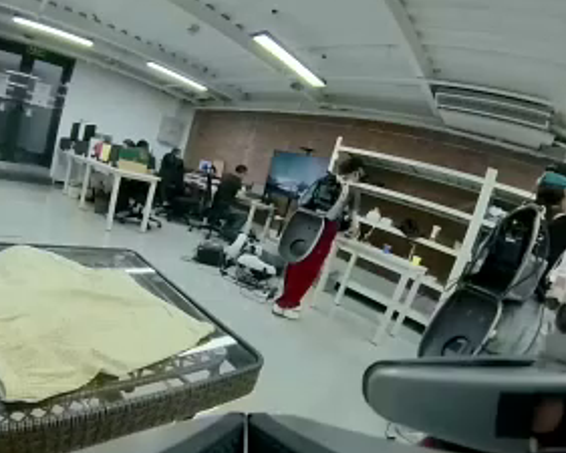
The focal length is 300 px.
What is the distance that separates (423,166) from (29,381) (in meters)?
4.03

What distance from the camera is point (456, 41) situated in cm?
263.9

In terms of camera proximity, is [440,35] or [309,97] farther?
[309,97]

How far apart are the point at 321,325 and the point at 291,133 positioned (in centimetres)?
381.3

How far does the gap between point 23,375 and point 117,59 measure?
6322 mm

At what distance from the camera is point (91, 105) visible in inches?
211.59

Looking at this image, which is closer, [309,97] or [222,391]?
[222,391]

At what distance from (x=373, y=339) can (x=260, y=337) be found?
1.28m

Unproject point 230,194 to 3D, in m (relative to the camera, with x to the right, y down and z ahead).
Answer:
(-0.767, -0.488, 4.491)

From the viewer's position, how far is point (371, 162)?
4323 millimetres

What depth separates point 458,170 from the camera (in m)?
3.97

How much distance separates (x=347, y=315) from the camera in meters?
3.28

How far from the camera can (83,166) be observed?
456.5 cm

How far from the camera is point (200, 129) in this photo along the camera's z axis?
6.70 m

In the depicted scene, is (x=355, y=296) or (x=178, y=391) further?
(x=355, y=296)

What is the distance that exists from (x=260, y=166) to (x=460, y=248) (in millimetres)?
3706

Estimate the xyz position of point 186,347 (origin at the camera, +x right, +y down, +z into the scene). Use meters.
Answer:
(-0.165, 0.208, 0.479)

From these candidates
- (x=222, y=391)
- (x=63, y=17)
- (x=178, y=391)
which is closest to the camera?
(x=178, y=391)

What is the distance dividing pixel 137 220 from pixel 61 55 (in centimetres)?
402.5

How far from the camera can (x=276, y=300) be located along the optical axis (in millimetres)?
2634

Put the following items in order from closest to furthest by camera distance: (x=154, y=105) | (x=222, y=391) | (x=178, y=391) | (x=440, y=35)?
(x=178, y=391) < (x=222, y=391) < (x=440, y=35) < (x=154, y=105)

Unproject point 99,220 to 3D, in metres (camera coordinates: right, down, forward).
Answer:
(-2.446, -0.135, 3.661)

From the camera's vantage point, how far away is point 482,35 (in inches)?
93.77
